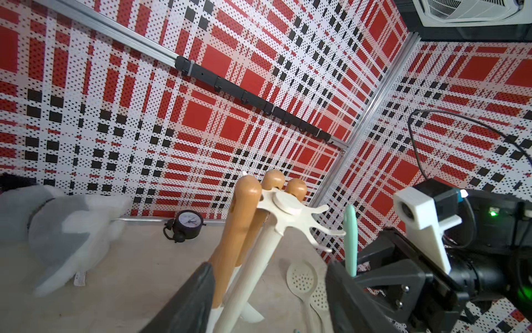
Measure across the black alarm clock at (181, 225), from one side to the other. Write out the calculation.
Real size ≈ 8.4 cm
Opposite edges: (175, 217), (193, 238)
Size in the image = √((193 − 175)² + (238 − 217)²) = 28 px
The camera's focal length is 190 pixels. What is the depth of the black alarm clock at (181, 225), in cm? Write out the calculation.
Distance from the camera = focal length × real size / size in the image = 190 × 8.4 / 28 = 57.0 cm
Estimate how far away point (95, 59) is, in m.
0.39
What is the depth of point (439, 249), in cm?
19.6
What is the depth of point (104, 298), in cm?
37.8
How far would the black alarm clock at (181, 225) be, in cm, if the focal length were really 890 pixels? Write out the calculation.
Distance from the camera = focal length × real size / size in the image = 890 × 8.4 / 28 = 267.0 cm
